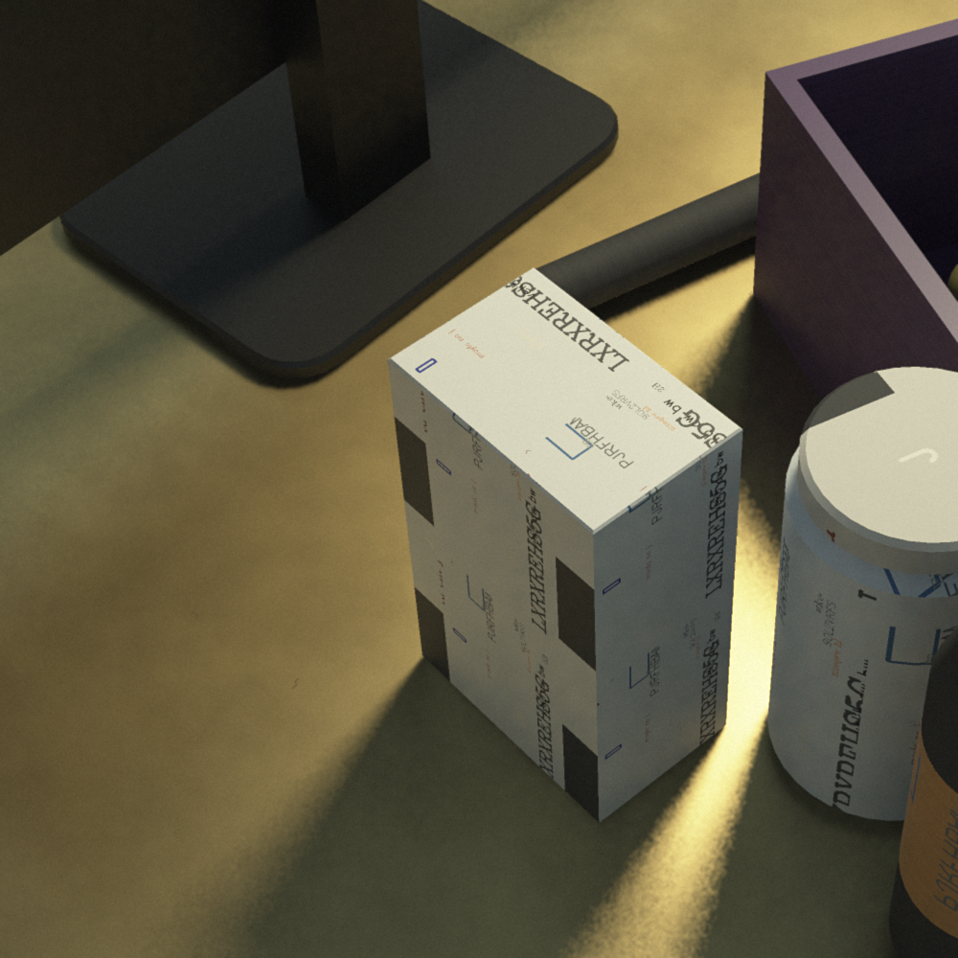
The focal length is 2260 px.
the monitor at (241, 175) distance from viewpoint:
102.3 centimeters
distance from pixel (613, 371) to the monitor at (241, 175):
35.1 centimeters
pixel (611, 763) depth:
77.9 centimeters
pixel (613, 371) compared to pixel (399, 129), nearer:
pixel (613, 371)
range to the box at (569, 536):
69.4 centimeters
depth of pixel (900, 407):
71.8 centimeters
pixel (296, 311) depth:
96.4 centimeters
